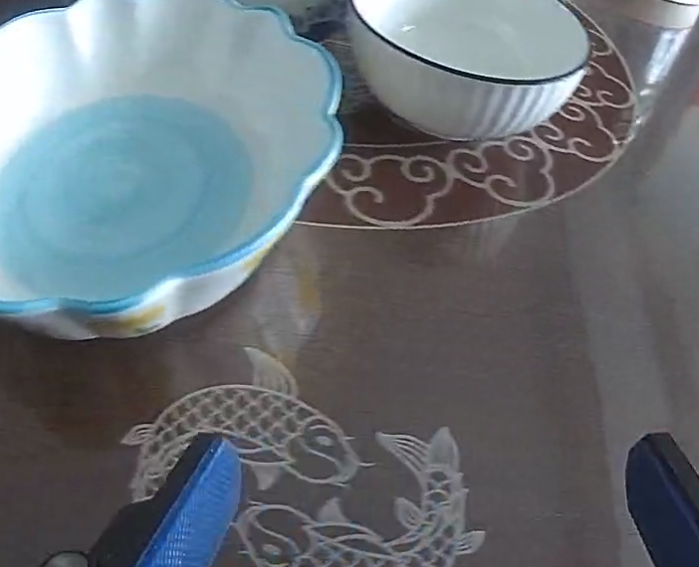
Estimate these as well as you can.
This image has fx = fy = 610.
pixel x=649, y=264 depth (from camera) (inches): 10.0
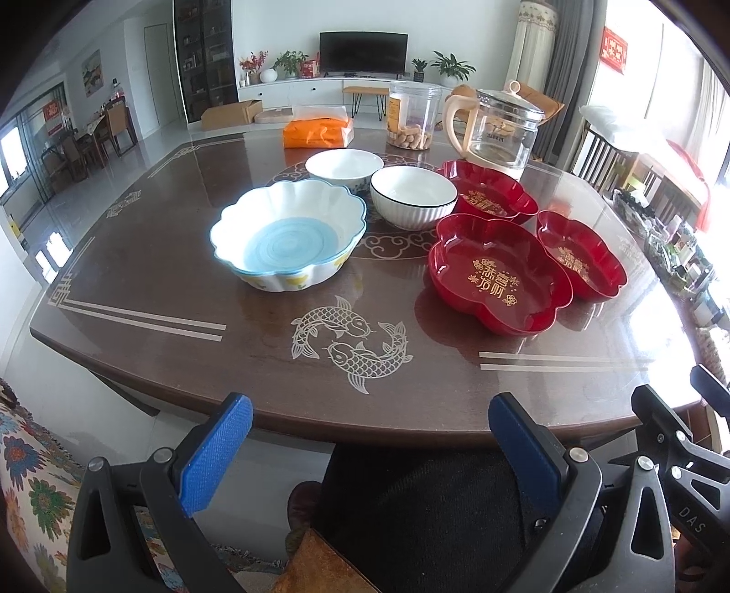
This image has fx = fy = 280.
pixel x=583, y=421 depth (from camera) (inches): 8.3
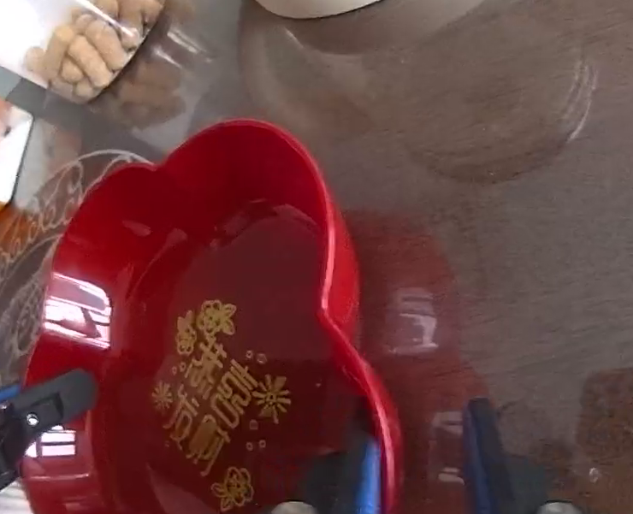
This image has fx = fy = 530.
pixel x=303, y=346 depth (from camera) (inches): 6.2
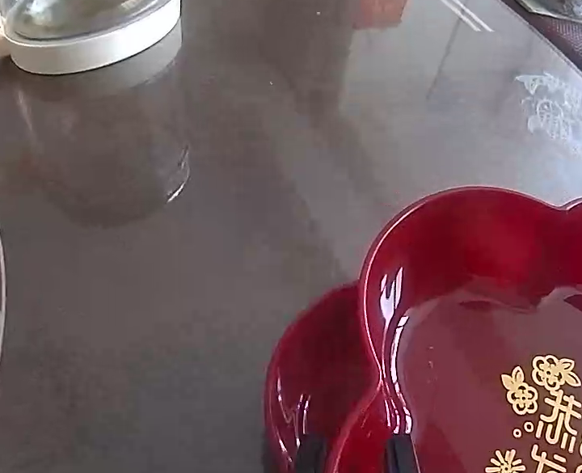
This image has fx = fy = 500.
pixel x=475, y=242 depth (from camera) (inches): 6.4
